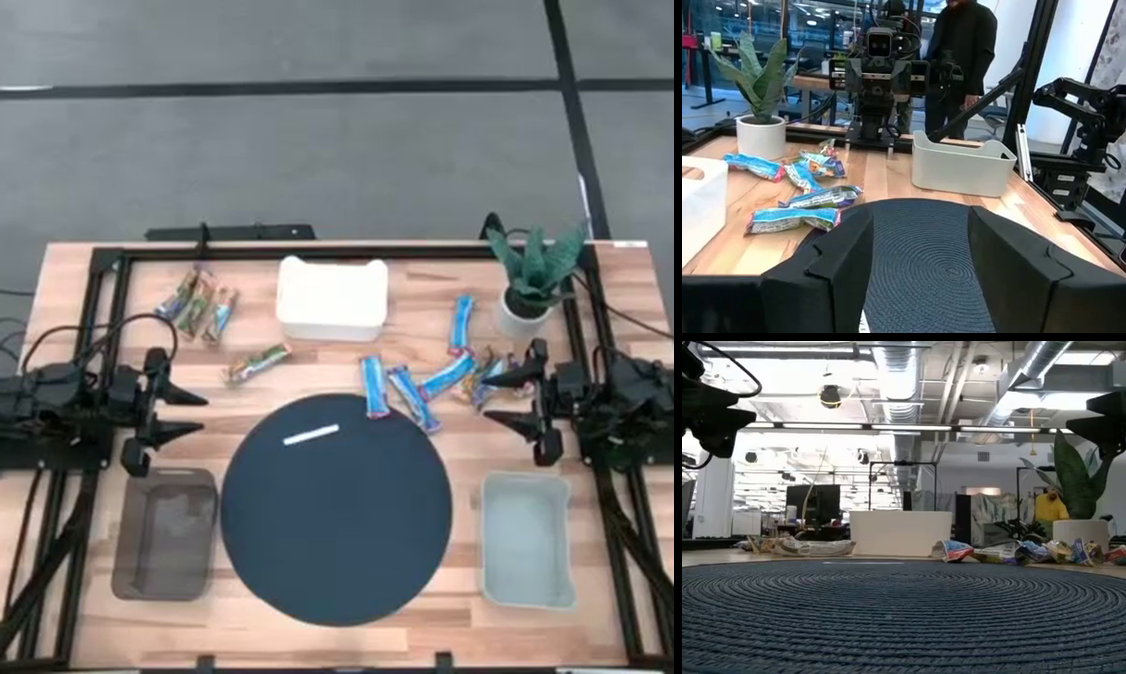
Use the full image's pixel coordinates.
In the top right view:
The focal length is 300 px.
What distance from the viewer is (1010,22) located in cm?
349.4

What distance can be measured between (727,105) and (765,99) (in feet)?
14.152

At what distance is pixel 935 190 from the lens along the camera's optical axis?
58.1 centimetres

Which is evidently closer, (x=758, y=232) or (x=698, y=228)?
(x=698, y=228)

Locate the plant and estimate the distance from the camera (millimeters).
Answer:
(760, 83), 555 millimeters

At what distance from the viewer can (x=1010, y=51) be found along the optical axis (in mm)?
3573

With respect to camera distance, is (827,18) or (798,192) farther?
(827,18)

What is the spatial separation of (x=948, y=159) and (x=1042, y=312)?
495 mm

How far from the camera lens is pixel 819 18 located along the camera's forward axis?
391.2 centimetres

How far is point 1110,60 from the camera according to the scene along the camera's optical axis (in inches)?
101.00

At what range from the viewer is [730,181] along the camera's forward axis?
503 mm

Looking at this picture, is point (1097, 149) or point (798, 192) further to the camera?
point (1097, 149)

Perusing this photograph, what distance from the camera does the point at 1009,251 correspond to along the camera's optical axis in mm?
76

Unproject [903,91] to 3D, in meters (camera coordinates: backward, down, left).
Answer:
(-0.548, -0.137, 0.001)

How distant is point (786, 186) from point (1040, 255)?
50.2 centimetres

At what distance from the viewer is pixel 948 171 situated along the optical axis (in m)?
0.564

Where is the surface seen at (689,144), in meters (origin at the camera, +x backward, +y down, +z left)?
(-0.602, -0.045, 0.442)

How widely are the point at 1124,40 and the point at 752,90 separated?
2921mm
